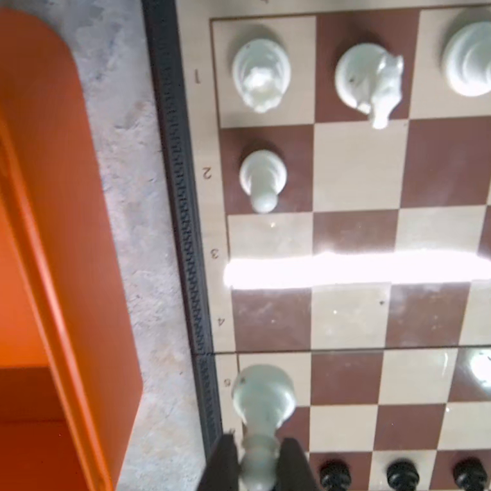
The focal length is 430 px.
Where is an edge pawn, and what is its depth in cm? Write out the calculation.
Position in the image: (262, 178)
Edge pixels: (244, 191), (286, 168)
Span in the image = sqrt((286 - 244)**2 + (191 - 168)**2) = 48 px
Physical span ~ 1.6 cm
Distance from the camera = focal length * physical span / span in the image = 430 * 1.6 / 48 = 14.3 cm
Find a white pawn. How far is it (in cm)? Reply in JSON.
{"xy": [262, 409], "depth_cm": 10.1}
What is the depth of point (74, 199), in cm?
14.4
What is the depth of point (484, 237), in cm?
16.1
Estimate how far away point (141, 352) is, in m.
0.209
